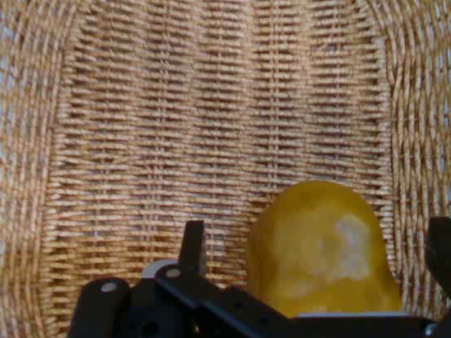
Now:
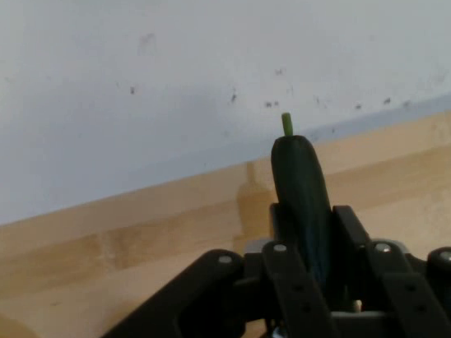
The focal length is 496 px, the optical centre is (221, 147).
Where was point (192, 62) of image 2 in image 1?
out of view
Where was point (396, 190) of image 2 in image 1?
out of view
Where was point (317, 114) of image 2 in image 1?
out of view
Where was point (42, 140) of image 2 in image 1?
out of view
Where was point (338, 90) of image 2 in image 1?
out of view
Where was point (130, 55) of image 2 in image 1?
out of view
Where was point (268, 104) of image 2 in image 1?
out of view
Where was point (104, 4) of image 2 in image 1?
out of view
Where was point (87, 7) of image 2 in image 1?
out of view
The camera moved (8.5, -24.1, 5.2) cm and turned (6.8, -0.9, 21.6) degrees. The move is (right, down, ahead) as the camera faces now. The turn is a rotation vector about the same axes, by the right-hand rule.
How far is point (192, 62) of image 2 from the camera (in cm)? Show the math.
In image 1: out of view, so can't triangulate
Depth by eye ≈ 33.9 cm
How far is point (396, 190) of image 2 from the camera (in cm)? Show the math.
In image 1: out of view, so can't triangulate
Depth by eye ≈ 28.0 cm
